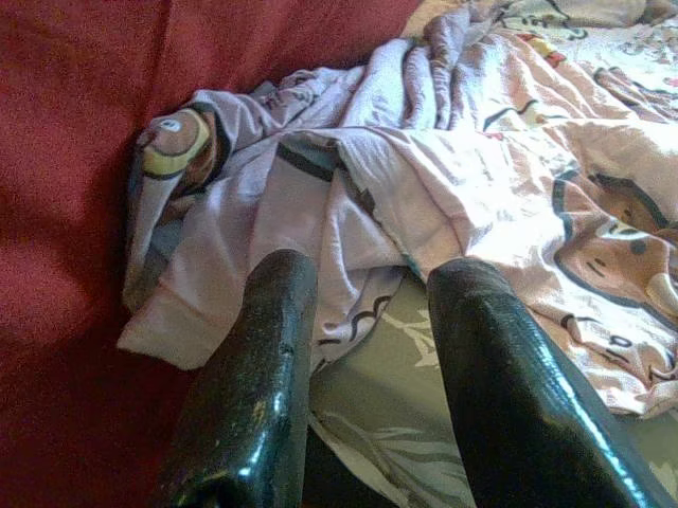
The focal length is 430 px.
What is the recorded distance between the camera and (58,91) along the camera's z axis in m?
0.19

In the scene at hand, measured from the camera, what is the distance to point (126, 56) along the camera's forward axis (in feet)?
0.69

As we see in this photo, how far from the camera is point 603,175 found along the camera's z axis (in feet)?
1.49

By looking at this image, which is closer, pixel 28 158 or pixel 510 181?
pixel 28 158

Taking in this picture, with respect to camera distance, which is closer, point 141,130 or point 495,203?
point 141,130

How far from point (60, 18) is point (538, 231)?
1.185 ft

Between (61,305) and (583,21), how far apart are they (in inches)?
45.20

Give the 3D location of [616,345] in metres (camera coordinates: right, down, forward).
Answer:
(0.216, 0.071, 0.325)

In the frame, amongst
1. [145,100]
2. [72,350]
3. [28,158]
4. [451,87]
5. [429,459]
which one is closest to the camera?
[28,158]

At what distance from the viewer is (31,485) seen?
1.026 ft

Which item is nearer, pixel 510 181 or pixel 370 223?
pixel 370 223

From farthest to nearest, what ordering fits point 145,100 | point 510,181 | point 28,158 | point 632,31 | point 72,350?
point 632,31 > point 510,181 > point 72,350 > point 145,100 > point 28,158

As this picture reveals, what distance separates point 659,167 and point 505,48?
0.41 meters

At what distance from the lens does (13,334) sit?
0.23m

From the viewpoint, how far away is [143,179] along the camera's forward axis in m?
0.26

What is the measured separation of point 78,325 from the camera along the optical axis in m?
0.28

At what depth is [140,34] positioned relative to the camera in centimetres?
21.1

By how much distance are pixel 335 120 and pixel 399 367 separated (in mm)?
226

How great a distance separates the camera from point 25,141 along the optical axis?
0.18 meters

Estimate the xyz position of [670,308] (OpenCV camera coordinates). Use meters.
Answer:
(0.289, 0.047, 0.363)

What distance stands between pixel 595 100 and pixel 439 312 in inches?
27.90

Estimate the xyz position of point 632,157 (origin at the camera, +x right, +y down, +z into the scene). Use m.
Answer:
(0.310, -0.102, 0.438)

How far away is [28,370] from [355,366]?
221 millimetres
